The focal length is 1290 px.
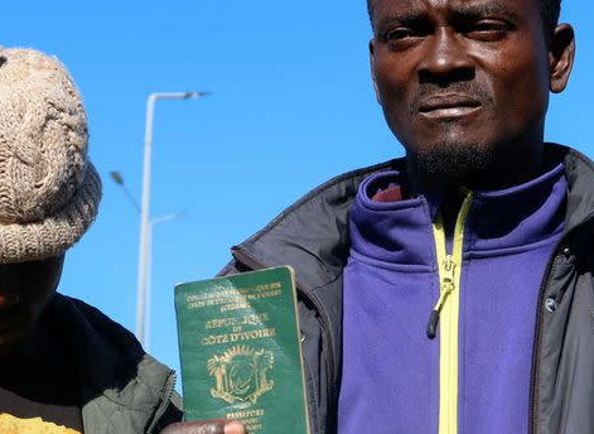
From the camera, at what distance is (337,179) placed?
3.36 meters

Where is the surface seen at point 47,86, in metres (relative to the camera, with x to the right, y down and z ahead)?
(-0.65, -0.34, 3.36)

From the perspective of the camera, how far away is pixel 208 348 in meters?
2.61

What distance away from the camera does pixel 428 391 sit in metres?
2.88

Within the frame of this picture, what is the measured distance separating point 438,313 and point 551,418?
0.38 m

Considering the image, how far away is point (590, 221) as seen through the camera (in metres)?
2.89

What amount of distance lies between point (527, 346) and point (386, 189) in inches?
26.9

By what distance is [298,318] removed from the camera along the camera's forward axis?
273 cm

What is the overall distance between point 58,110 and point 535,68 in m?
1.21

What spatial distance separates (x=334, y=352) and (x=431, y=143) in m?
0.55

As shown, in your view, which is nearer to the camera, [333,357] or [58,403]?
[333,357]

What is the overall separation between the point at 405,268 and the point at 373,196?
1.13 ft

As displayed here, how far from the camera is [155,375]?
3637 millimetres

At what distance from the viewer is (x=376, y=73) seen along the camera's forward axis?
323 cm

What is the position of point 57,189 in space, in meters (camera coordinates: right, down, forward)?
(-0.61, -0.07, 3.27)

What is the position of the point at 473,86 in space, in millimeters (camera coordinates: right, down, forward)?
(412, -305, 3039)

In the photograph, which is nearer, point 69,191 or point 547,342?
point 547,342

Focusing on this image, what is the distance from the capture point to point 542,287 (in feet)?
9.39

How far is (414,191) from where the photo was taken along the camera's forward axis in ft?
10.7

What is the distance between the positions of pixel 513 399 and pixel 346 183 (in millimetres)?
812
